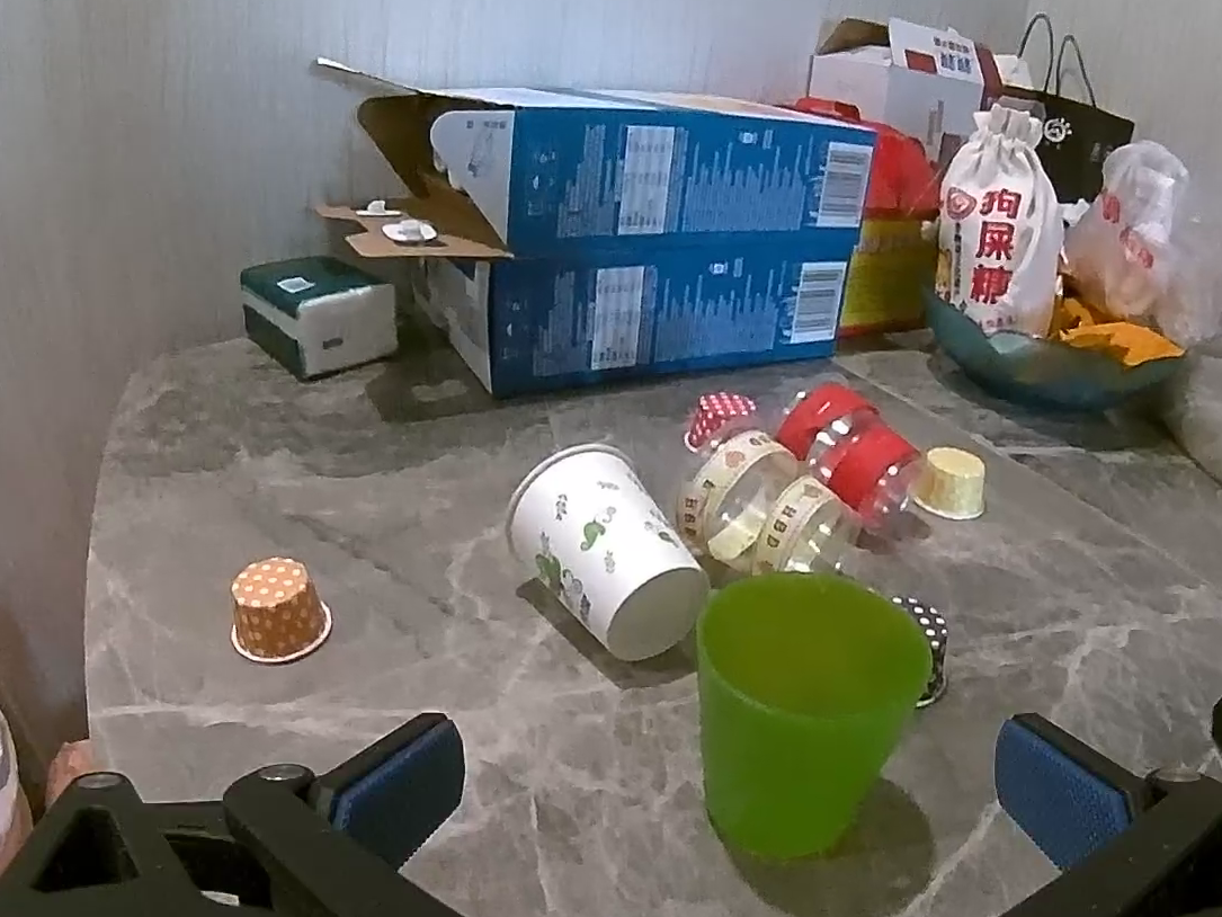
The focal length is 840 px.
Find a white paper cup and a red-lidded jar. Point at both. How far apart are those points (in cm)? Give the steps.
White paper cup: at (605, 549), depth ≈ 33.6 cm
Red-lidded jar: at (845, 459), depth ≈ 44.1 cm
Offset in the image plane ≈ 12.0 cm
Depth offset = 44.1 - 33.6 = 10.5 cm
Total distance = √(offset in the image plane² + depth offset²) = √(12.0² + 10.5²) = 15.9 cm
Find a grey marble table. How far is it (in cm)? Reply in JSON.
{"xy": [335, 543], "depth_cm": 40.1}
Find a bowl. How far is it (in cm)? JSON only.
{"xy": [1047, 363], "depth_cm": 59.9}
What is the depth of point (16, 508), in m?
0.558
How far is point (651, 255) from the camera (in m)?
0.563
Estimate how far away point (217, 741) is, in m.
0.280
